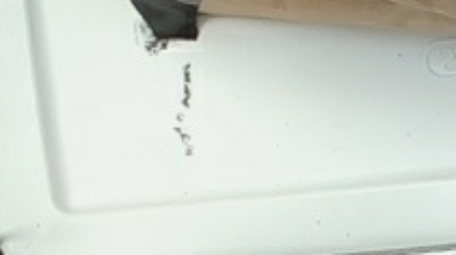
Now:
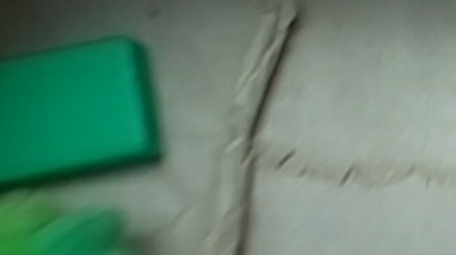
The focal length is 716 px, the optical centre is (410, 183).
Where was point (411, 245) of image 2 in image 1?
out of view
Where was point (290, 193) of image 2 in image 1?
out of view
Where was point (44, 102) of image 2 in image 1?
out of view
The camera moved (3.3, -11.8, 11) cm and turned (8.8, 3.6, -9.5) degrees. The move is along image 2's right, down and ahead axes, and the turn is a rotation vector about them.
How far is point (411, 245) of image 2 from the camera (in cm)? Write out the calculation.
Match in image 1: out of view, so can't triangulate
Depth by eye: about 19.1 cm
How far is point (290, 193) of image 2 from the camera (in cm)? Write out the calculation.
Match in image 1: out of view, so can't triangulate
Depth by eye: about 19.0 cm
